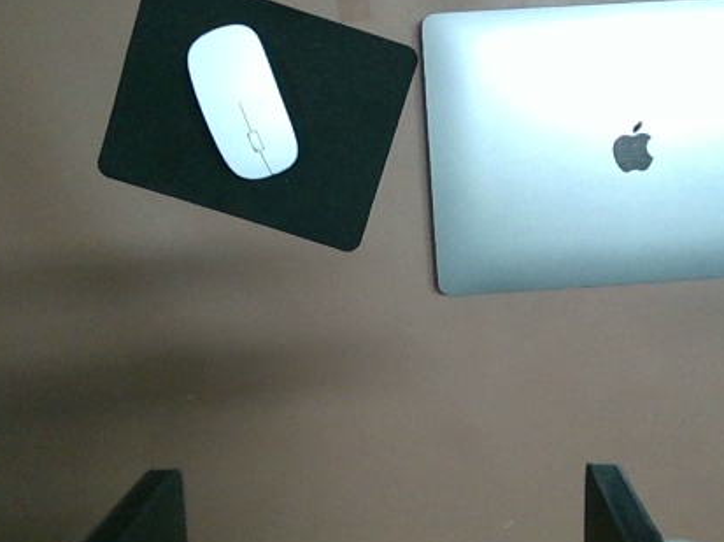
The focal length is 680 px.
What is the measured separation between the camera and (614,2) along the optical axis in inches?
18.63

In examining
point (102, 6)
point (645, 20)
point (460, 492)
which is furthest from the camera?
point (460, 492)

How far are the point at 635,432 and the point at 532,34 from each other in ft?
1.074

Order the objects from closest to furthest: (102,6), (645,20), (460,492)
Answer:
(645,20) < (102,6) < (460,492)

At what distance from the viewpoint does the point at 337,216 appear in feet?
1.722

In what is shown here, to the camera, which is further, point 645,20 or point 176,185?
point 176,185

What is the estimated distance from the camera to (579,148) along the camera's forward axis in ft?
1.614

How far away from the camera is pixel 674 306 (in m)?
0.518

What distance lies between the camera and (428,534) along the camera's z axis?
576 mm

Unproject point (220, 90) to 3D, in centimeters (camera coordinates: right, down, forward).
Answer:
(-10.0, -13.0, 48.9)

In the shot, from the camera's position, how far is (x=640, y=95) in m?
0.480

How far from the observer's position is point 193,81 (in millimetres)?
492

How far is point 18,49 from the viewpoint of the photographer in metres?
0.517

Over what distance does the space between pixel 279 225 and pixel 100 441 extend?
0.231 meters

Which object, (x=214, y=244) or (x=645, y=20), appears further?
(x=214, y=244)

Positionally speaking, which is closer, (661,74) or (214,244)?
(661,74)

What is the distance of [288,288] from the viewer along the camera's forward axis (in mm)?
540

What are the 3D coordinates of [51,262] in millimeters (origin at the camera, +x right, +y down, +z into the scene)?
(-238, -8, 550)

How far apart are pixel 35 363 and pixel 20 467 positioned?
0.090m

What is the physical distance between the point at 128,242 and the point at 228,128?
4.90 inches

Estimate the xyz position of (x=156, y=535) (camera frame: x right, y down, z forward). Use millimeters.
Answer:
(-40, 53, 144)

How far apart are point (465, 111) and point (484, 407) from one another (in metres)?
0.236

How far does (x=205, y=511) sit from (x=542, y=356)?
30.4 cm
